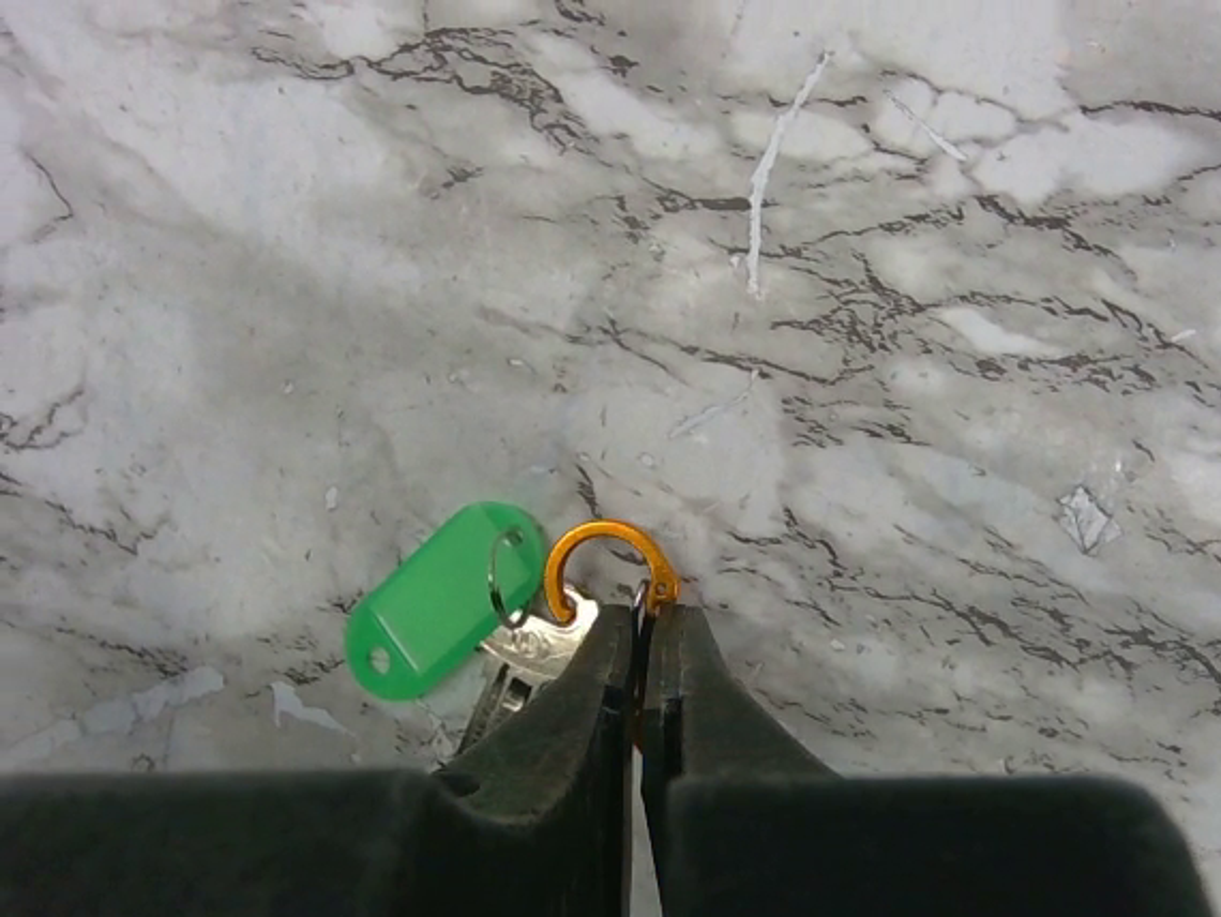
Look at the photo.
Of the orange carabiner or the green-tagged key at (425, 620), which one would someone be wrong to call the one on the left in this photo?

the orange carabiner

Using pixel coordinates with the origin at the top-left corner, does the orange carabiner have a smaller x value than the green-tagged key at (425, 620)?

no

